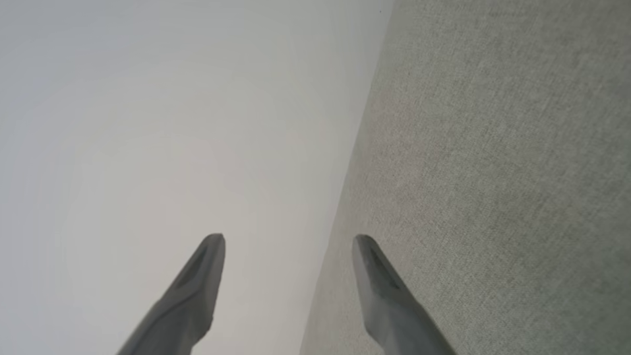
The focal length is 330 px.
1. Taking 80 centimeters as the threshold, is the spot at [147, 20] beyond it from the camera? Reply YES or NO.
NO
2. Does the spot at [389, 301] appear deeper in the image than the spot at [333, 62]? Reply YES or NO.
NO
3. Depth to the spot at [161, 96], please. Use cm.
I'd say 50.6 centimeters.
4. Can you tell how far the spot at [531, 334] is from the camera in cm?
It's about 14.4 centimeters away.
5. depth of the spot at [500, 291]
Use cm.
I'd say 16.2 centimeters.
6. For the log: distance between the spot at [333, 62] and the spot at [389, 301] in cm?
Somewhere around 49.7 centimeters.
